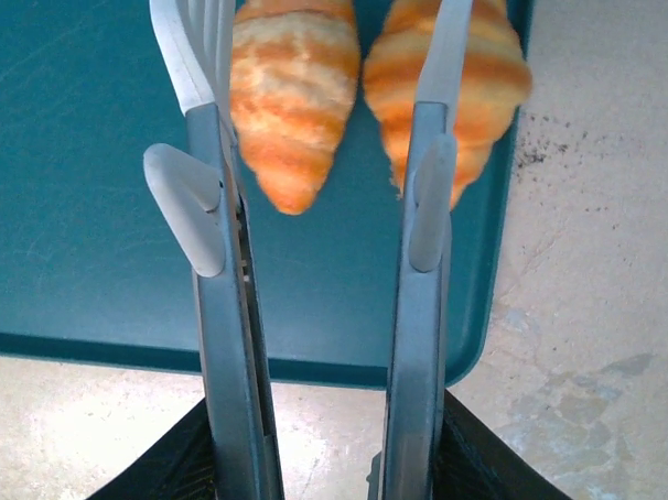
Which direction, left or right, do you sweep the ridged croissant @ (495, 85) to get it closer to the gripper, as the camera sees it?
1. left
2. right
1
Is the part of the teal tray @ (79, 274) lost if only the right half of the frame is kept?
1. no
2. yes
2
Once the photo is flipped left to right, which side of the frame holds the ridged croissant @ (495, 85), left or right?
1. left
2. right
1
